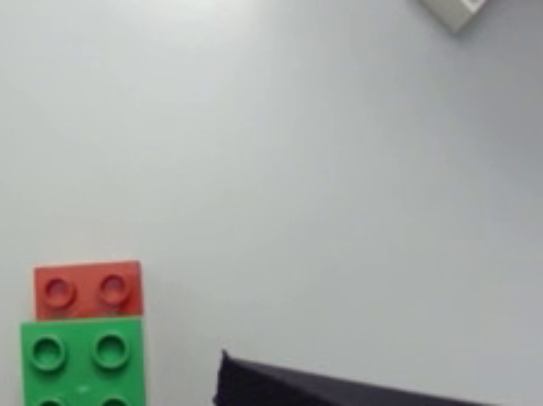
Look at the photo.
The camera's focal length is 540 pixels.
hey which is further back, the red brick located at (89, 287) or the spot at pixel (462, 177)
the spot at pixel (462, 177)
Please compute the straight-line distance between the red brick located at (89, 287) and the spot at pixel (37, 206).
4.5 centimetres
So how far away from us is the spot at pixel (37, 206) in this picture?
16.6 centimetres
